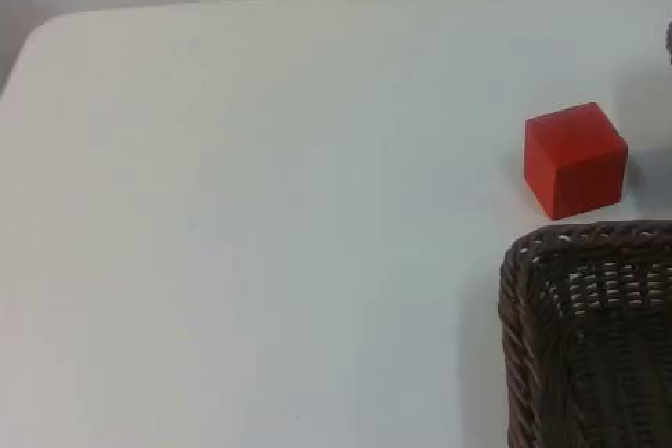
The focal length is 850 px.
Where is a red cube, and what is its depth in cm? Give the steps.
Pixel: (575, 151)
Edges: (524, 174), (625, 146)
Size in the image = √((625 - 524)² + (174 - 146)²) = 105 px
Real size ≈ 7.0 cm
Distance from the camera = focal length × real size / size in the image = 850 × 7.0 / 105 = 56.7 cm
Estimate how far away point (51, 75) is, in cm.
67.2
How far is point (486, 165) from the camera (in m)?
0.59
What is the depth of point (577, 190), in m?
0.54
